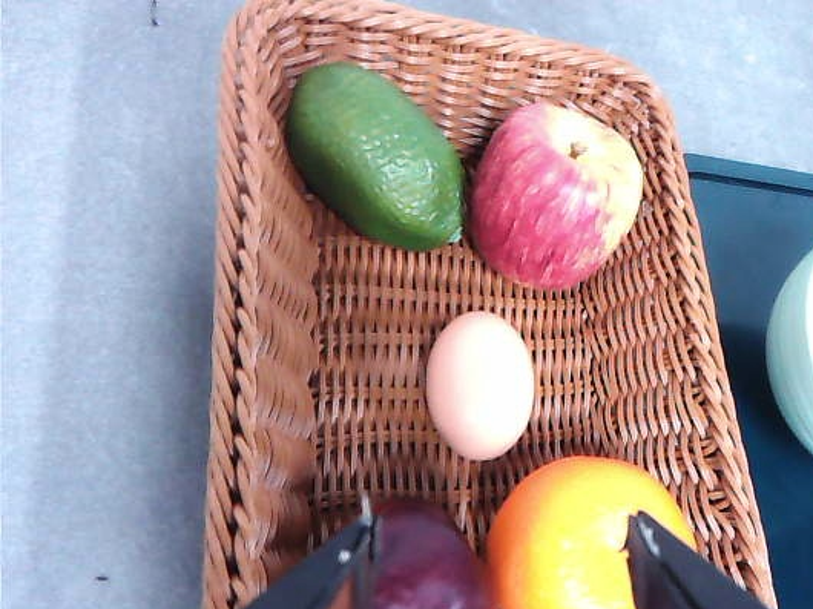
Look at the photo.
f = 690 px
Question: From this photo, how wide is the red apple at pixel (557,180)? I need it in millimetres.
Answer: 67

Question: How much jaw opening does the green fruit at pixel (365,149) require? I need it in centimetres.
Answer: 5.4

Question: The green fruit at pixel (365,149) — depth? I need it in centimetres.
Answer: 26.7

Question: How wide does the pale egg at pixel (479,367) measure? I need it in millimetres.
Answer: 42

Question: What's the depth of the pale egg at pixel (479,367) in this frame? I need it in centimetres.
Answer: 26.8

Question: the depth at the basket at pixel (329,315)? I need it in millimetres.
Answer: 295

